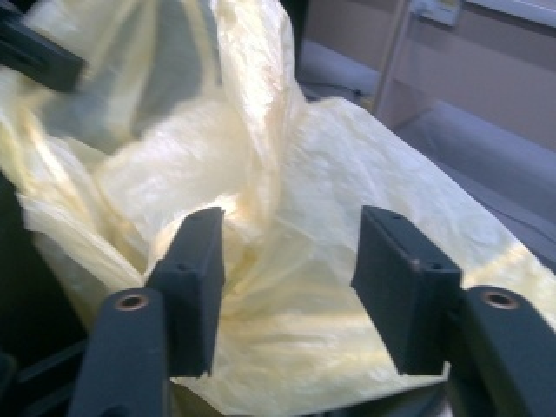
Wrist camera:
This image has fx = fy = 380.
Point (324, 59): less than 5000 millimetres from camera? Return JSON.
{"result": true}
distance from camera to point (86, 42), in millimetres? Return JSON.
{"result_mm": 212}
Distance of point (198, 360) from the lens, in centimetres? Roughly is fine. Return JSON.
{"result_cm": 8}
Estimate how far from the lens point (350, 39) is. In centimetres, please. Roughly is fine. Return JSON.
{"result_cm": 168}
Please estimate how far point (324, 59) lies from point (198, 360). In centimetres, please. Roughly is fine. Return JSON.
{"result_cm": 256}
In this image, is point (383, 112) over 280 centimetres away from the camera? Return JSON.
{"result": false}
